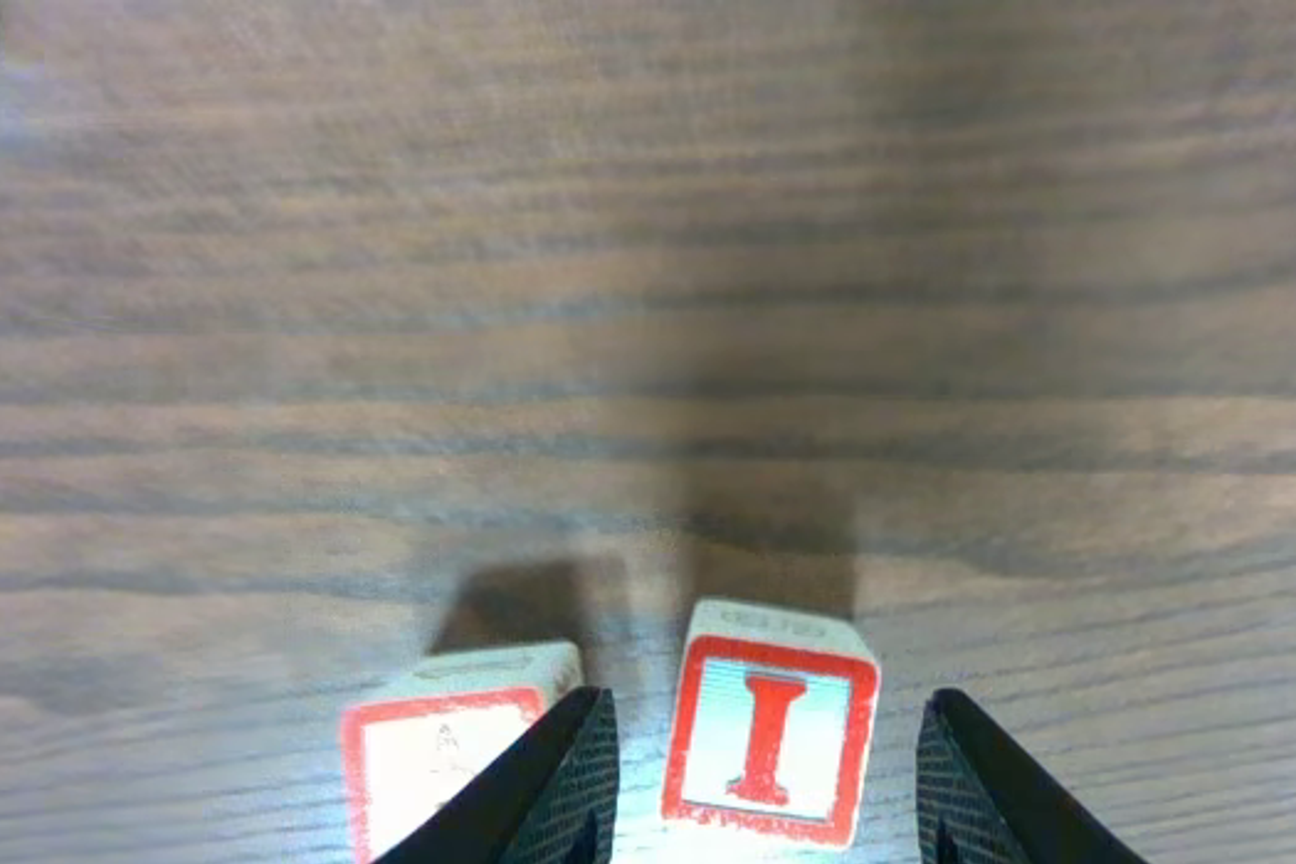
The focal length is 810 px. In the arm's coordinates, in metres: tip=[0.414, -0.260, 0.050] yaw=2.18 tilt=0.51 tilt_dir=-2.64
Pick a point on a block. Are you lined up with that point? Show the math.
Block: at (781, 675)
Spot straight below the gripper: (745, 677)
Error right in the picture ≈ 0.005 m
Error up in the picture ≈ 0.000 m
Picture right, in the arm's axes = (cos(yaw), sin(yaw)) = (cos(2.18), sin(2.18)) = (-0.572, 0.820)
Picture up, in the arm's axes = (-sin(yaw), cos(yaw)) = (-0.820, -0.572)
Move = error right × picture right + error up × picture up = 0.005 × (-0.572, 0.820) + 0.000 × (-0.820, -0.572) = (-0.003, 0.004) m
Target = tip + move = (0.414, -0.260) + (-0.003, 0.004) = (0.411, -0.256) m
Distance to move = √((-0.003)² + 0.004²) = 0.005 m
Lined up (within 0.02 m)? 0.005 < 0.02, so yes
